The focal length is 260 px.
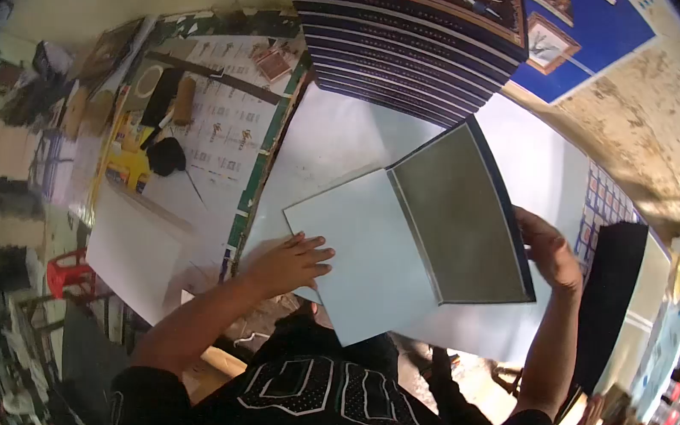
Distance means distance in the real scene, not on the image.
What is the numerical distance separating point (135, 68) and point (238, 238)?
63.0cm

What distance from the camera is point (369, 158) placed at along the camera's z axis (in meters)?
0.505

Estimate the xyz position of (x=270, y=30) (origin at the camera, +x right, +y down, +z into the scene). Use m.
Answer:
(-0.158, -0.431, 0.495)

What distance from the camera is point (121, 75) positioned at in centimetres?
51.1

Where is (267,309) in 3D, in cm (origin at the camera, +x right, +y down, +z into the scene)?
(-37.0, 49.2, 124.1)

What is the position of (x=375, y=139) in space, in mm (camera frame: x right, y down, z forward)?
(70, -145, 507)

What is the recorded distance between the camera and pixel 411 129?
19.98 inches

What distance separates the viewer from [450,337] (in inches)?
18.74

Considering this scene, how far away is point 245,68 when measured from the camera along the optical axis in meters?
0.488

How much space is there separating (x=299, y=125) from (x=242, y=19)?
13.63 inches

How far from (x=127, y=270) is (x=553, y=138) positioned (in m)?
1.021

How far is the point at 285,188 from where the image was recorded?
1.666 ft

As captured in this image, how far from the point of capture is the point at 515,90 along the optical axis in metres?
0.518

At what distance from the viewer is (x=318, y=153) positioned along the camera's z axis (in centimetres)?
51.2

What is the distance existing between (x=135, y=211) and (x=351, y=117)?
1.627ft

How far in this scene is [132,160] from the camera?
1.630 feet

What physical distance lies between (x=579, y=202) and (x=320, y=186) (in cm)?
71.2

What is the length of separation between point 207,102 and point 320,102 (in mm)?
250
